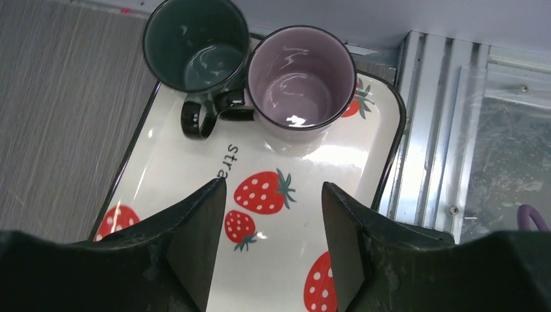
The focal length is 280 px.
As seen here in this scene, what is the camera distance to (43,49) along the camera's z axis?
1.098 ft

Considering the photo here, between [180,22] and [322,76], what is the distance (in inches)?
5.77

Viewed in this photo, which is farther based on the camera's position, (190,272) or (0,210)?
(0,210)

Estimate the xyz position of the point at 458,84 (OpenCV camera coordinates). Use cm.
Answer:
(20.1, -8.1, 30.9)

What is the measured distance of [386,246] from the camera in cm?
6.5

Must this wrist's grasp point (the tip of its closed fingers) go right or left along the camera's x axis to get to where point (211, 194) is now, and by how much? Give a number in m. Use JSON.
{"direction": "left", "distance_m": 0.025}

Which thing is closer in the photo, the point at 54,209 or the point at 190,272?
the point at 190,272

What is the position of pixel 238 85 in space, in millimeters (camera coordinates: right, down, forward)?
(-33, -61, 242)

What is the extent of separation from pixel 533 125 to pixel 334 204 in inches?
12.46

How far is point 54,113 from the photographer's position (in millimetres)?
325

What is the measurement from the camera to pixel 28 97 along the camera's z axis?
32.9 centimetres

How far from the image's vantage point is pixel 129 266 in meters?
0.06

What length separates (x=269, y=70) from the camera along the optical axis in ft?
0.88

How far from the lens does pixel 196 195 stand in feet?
0.39

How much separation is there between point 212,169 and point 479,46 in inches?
13.01

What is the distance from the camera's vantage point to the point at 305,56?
266 mm

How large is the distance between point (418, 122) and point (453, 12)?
11.3cm

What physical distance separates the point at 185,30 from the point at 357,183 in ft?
0.76

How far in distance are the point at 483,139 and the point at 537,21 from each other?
11.9cm

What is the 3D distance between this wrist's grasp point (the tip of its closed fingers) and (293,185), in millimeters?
155

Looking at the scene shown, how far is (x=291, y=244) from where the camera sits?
29.6 cm

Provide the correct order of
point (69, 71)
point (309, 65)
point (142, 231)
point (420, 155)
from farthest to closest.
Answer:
point (69, 71) → point (420, 155) → point (309, 65) → point (142, 231)

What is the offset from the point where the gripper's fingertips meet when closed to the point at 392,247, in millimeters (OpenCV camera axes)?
(29, 3, -87)

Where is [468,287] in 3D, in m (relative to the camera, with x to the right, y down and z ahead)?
(0.028, 0.019, 0.041)

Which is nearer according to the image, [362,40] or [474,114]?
[474,114]

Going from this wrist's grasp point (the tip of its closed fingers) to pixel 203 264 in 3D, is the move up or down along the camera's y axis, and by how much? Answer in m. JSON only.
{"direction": "down", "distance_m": 0.024}

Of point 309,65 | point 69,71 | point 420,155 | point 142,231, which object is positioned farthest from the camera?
point 69,71
